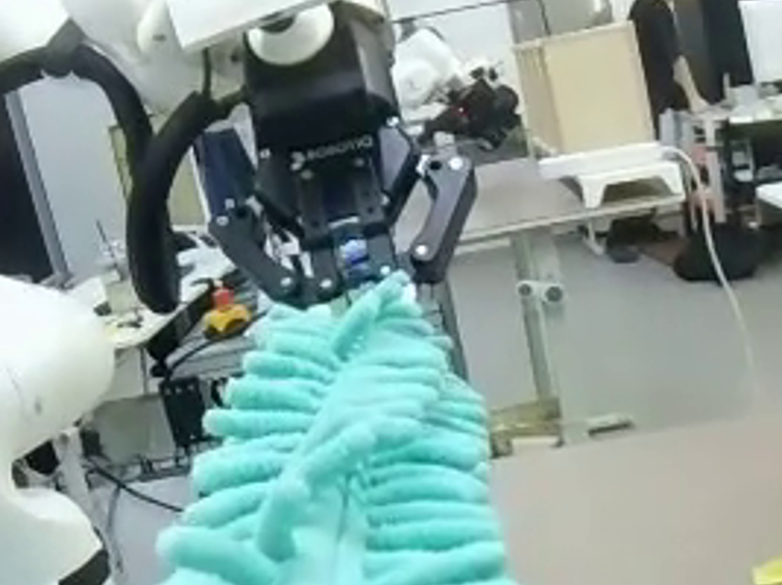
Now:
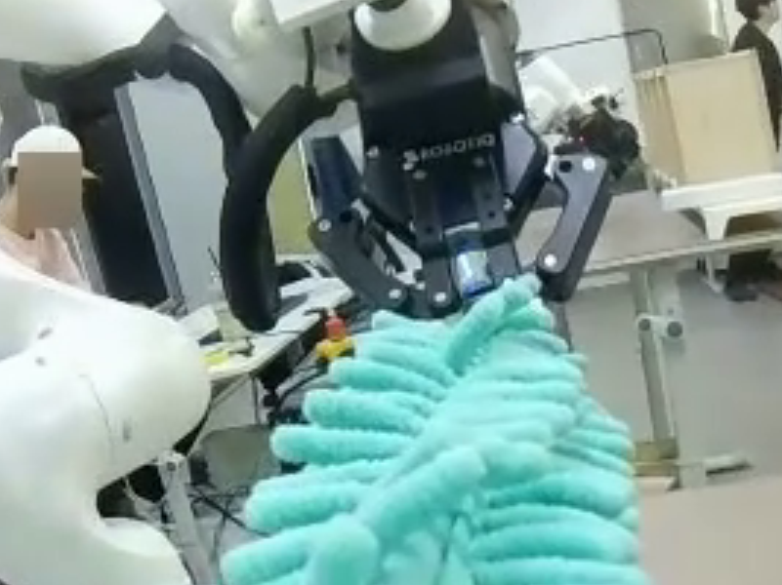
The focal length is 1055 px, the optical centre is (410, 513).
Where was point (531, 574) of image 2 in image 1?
[409, 513]
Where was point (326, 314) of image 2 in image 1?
[213, 284]
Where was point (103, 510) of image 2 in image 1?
[17, 481]
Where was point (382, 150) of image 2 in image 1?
[273, 152]
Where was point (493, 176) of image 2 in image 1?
[371, 175]
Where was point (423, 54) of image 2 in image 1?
[308, 68]
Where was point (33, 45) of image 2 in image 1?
out of view
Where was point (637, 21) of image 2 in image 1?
out of view
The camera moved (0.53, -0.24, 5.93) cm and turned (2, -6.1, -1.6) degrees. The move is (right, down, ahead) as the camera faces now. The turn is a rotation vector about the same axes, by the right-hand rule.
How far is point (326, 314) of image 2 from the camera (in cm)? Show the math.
In image 1: (213, 284)
Lens distortion: small
With the camera's turn undone = (213, 284) rotated by (-2, 6.1, 1.6) degrees = (334, 321)
Shift in x = 334 − 326 = 8 px, too small to triangulate
Estimated depth ≈ 237.0 cm
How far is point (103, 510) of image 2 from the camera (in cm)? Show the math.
In image 1: (17, 481)
Lens distortion: too large to triangulate
Estimated depth ≈ 73.4 cm
